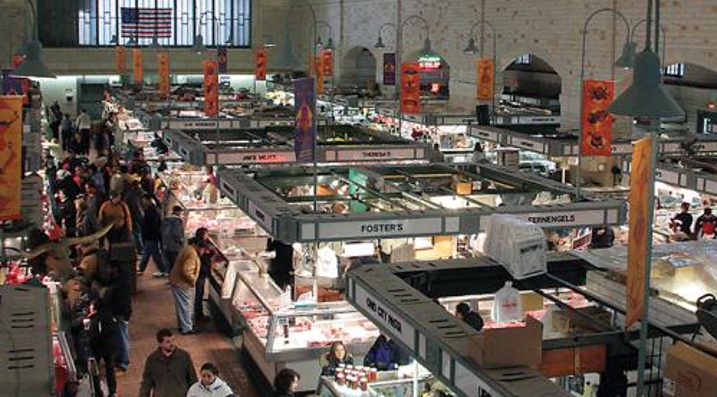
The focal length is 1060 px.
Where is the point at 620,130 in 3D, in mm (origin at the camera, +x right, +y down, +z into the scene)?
(5751, -1500, 23019)

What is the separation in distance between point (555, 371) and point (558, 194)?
755cm

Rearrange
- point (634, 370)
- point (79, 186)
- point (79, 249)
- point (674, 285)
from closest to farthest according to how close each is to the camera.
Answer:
point (634, 370)
point (674, 285)
point (79, 249)
point (79, 186)

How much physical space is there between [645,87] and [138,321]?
1142cm

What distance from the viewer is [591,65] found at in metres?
23.6

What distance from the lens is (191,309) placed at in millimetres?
14792

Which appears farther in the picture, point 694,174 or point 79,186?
point 79,186

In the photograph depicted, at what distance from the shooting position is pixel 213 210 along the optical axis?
18.9 metres

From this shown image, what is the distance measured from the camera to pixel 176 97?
32.5 metres

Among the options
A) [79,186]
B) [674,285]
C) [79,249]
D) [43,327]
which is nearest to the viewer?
[43,327]

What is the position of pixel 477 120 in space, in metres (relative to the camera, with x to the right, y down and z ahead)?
(2.63, -1.72, 23.25)

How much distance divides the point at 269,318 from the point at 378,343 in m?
2.50

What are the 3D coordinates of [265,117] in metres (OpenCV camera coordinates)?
(-2.11, -1.85, 24.37)

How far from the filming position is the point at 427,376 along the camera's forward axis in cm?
952

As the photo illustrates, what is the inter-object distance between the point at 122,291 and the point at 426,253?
12.1 feet

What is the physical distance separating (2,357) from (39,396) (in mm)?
628

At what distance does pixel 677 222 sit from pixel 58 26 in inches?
1552

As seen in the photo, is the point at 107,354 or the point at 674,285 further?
the point at 107,354

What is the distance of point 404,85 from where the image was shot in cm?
2281

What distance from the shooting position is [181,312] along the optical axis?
14700 millimetres

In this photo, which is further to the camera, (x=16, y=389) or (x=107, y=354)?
(x=107, y=354)

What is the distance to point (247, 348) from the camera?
13.3 meters

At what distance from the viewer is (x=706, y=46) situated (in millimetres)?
19918
